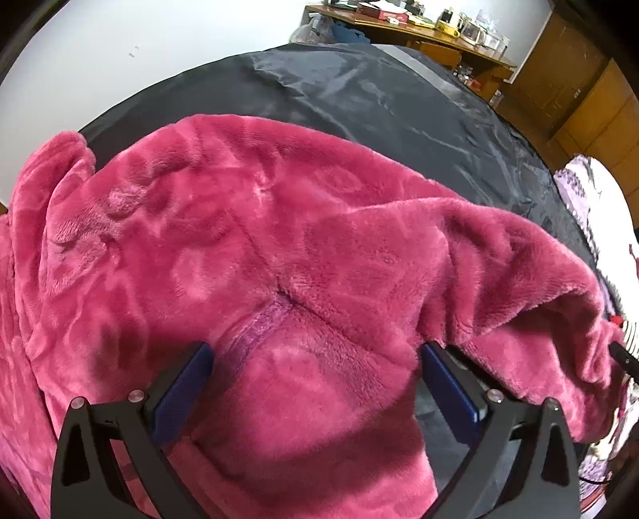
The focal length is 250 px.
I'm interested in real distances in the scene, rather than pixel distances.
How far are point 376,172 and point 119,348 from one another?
17.2 cm

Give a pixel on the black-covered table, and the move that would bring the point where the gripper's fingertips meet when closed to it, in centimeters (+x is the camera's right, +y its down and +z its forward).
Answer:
(359, 92), offset (3.8, -20.2, 5.3)

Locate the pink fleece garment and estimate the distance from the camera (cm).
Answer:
(248, 248), 11.5 cm

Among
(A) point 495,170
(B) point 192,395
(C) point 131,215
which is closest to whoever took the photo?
(B) point 192,395

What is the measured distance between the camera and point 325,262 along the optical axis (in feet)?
0.362

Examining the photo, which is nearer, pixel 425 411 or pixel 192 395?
pixel 192 395

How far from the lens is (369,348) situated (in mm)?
101

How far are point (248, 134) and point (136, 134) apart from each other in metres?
0.137

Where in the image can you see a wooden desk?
(403, 29)

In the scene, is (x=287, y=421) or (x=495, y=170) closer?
(x=287, y=421)

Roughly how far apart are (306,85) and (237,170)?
0.134 metres

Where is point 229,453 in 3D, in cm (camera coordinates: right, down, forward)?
(-4.2, 8.4, 8.4)

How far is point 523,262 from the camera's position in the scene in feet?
0.302

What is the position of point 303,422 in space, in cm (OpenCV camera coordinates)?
(-0.7, 6.6, 9.1)

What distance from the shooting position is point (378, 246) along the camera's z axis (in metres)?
0.107

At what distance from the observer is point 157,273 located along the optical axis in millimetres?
107

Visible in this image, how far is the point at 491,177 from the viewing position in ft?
0.533

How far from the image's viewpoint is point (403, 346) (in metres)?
0.101

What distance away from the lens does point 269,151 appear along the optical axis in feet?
0.414

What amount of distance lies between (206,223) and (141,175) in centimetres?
5.0
